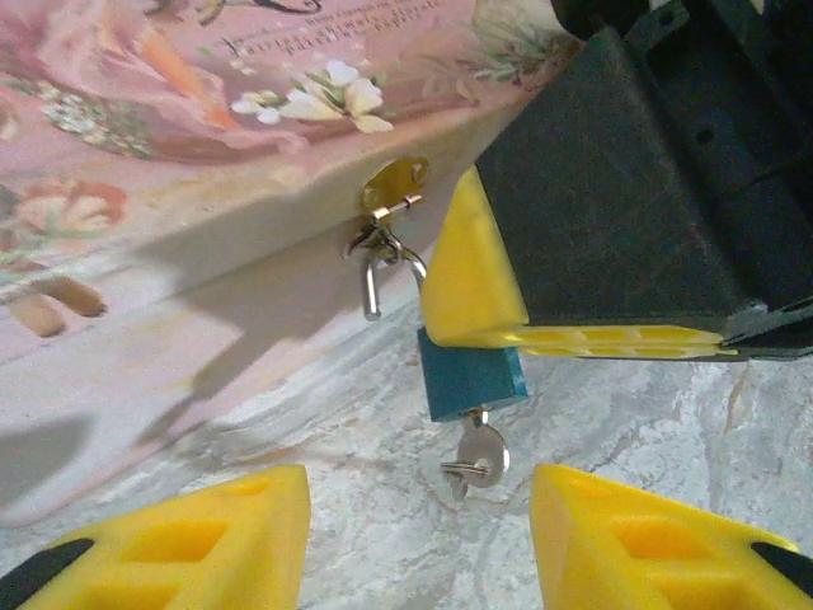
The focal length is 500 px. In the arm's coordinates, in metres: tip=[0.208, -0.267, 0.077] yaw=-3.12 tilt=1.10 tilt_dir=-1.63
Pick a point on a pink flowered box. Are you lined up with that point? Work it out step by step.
Pink flowered box: pixel (192, 116)
Where the gripper would land if it went straight down: (387, 558)
Offset right in the image ≈ -0.054 m
Offset up in the image ≈ 0.073 m
Image right, in the arm's axes = (cos(yaw), sin(yaw)) = (cos(-3.12), sin(-3.12)) = (-1.000, -0.022)
Image up, in the arm's axes = (-sin(yaw), cos(yaw)) = (0.022, -1.000)
Move = offset right × image right + offset up × image up = -0.054 × (-1.000, -0.022) + 0.073 × (0.022, -1.000) = (0.056, -0.072) m
Target = tip + move = (0.208, -0.267) + (0.056, -0.072) = (0.264, -0.339) m
Distance to move = √(0.056² + (-0.072)²) = 0.091 m
Lined up (within 0.02 m)? 0.091 ≥ 0.02, so no
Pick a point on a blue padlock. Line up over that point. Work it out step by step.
Blue padlock: pixel (469, 375)
Where the gripper would land if it went straight down: (387, 558)
Offset right in the image ≈ 0.014 m
Offset up in the image ≈ 0.030 m
Image right, in the arm's axes = (cos(yaw), sin(yaw)) = (cos(-3.12), sin(-3.12)) = (-1.000, -0.022)
Image up, in the arm's axes = (-sin(yaw), cos(yaw)) = (0.022, -1.000)
Move = offset right × image right + offset up × image up = 0.014 × (-1.000, -0.022) + 0.030 × (0.022, -1.000) = (-0.013, -0.030) m
Target = tip + move = (0.208, -0.267) + (-0.013, -0.030) = (0.195, -0.297) m
Distance to move = √((-0.013)² + (-0.030)²) = 0.033 m
Lined up before moving (within 0.02 m)? 0.033 ≥ 0.02, so no
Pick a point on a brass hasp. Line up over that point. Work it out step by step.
Brass hasp: pixel (394, 184)
Where the gripper would land if it went straight down: (387, 558)
Offset right in the image ≈ -0.007 m
Offset up in the image ≈ 0.071 m
Image right, in the arm's axes = (cos(yaw), sin(yaw)) = (cos(-3.12), sin(-3.12)) = (-1.000, -0.022)
Image up, in the arm's axes = (-sin(yaw), cos(yaw)) = (0.022, -1.000)
Move = offset right × image right + offset up × image up = -0.007 × (-1.000, -0.022) + 0.071 × (0.022, -1.000) = (0.009, -0.071) m
Target = tip + move = (0.208, -0.267) + (0.009, -0.071) = (0.217, -0.338) m
Distance to move = √(0.009² + (-0.071)²) = 0.072 m
Lined up before moving (within 0.02 m)? 0.072 ≥ 0.02, so no
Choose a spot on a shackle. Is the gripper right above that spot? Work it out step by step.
Shackle: pixel (371, 285)
Where the gripper would land if it went straight down: (387, 558)
Offset right in the image ≈ -0.011 m
Offset up in the image ≈ 0.065 m
Image right, in the arm's axes = (cos(yaw), sin(yaw)) = (cos(-3.12), sin(-3.12)) = (-1.000, -0.022)
Image up, in the arm's axes = (-sin(yaw), cos(yaw)) = (0.022, -1.000)
Move = offset right × image right + offset up × image up = -0.011 × (-1.000, -0.022) + 0.065 × (0.022, -1.000) = (0.012, -0.065) m
Target = tip + move = (0.208, -0.267) + (0.012, -0.065) = (0.220, -0.332) m
Distance to move = √(0.012² + (-0.065)²) = 0.066 m
Lined up (within 0.02 m)? 0.066 ≥ 0.02, so no
